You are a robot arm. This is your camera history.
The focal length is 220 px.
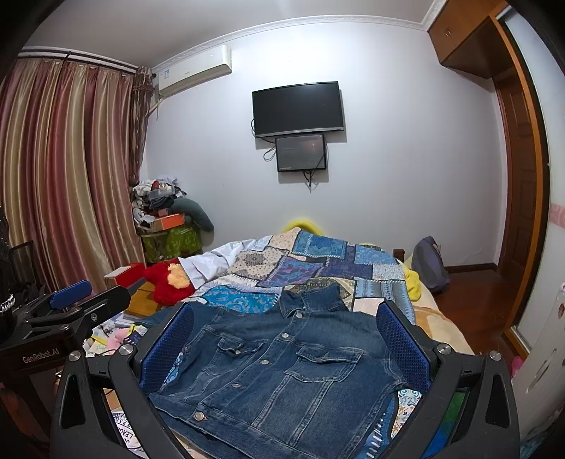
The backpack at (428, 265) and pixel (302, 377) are 1627 millimeters apart.
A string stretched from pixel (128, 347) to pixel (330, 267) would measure 835 millimeters.
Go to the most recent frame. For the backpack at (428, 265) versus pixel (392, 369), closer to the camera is pixel (392, 369).
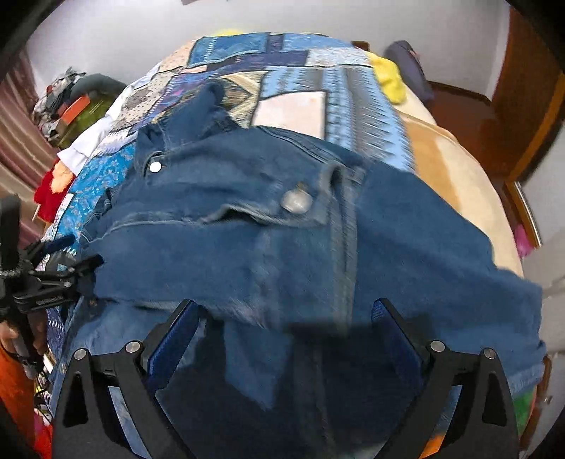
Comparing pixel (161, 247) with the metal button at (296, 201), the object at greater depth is pixel (161, 247).
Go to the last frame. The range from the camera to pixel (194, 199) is 198 millimeters.
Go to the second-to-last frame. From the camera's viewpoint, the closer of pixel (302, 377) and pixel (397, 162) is pixel (302, 377).
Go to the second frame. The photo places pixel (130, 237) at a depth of 201 millimeters.
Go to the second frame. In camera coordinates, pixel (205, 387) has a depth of 96 millimeters.
